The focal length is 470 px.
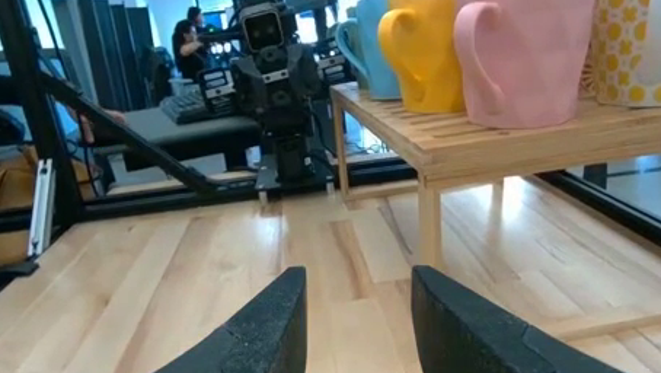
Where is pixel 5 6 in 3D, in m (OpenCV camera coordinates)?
(-0.440, -0.243, 0.636)

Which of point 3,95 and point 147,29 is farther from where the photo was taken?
point 147,29

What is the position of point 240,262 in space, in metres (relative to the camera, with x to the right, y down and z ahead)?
(-0.105, 0.090, 0.552)

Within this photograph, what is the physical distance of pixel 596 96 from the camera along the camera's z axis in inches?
14.30

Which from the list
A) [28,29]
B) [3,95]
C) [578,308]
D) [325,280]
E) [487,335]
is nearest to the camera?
[487,335]

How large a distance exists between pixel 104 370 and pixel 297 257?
236mm

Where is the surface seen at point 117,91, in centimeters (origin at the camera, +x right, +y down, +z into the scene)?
(-202.4, -90.2, 448.4)

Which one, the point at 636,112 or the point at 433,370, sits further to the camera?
the point at 636,112

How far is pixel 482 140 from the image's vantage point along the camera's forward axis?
30.1 cm

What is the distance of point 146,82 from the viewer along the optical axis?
485.1 cm

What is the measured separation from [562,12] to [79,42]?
4.716 metres

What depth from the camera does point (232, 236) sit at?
24.85 inches

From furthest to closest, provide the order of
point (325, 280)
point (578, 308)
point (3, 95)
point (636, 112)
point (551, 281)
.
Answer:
point (3, 95) → point (325, 280) → point (551, 281) → point (578, 308) → point (636, 112)

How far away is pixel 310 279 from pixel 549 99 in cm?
29.4

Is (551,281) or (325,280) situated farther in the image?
(325,280)

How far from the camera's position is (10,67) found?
0.661 m

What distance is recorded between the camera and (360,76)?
1.824ft

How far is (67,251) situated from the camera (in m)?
0.641

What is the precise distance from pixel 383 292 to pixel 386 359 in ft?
0.325

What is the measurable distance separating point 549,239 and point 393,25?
0.306 metres

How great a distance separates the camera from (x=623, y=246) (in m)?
0.490

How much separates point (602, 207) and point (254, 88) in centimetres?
44.7

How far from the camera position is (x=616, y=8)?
1.056ft
